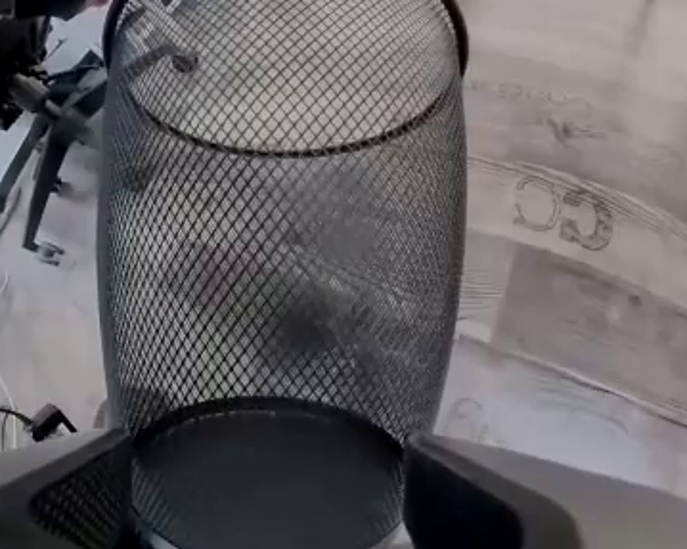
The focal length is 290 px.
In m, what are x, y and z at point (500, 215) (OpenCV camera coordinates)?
(0.159, -0.060, 0.289)

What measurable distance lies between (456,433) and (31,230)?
2.914 feet

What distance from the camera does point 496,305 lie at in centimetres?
26.3

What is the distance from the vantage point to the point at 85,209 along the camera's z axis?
533mm

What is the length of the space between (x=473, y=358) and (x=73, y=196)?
98.3 centimetres

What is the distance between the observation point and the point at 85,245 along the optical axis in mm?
477

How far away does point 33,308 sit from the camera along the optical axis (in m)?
0.475

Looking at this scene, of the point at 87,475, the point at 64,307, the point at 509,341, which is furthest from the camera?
the point at 64,307

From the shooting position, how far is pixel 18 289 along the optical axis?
0.540 m

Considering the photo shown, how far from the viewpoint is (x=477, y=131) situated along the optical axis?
32.8 centimetres

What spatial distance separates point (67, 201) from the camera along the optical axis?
1.936 feet

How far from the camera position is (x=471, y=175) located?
12.24 inches

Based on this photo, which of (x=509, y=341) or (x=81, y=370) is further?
(x=81, y=370)

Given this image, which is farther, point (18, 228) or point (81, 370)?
point (18, 228)

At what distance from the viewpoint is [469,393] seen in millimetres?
243

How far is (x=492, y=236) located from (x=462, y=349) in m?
0.113

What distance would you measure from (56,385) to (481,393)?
2.292 ft

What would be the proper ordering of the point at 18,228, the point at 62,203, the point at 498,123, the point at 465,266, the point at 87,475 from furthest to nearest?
the point at 18,228 > the point at 62,203 > the point at 498,123 > the point at 465,266 > the point at 87,475

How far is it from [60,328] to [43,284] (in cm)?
21.9

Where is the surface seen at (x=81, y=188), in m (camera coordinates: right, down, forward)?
(-0.712, -0.265, 0.585)

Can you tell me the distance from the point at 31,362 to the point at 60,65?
65.93 inches

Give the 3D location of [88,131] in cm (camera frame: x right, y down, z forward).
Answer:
(-57.0, -36.1, 47.7)

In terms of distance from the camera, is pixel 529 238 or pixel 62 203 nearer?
pixel 529 238
